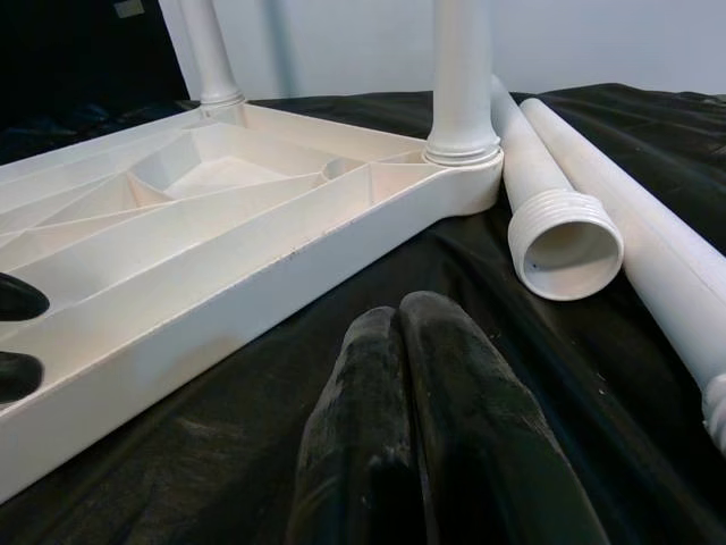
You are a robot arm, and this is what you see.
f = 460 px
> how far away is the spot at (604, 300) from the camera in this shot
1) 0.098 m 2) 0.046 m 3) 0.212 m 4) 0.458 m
3)
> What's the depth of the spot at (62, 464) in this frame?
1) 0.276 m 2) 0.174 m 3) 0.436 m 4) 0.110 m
2)
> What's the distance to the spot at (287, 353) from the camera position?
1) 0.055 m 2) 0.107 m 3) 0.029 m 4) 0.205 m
4)
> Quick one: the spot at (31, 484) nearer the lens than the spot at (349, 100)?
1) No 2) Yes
2)
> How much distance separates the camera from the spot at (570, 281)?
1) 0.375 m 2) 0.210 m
2)
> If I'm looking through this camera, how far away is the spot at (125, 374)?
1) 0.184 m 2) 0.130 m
1)
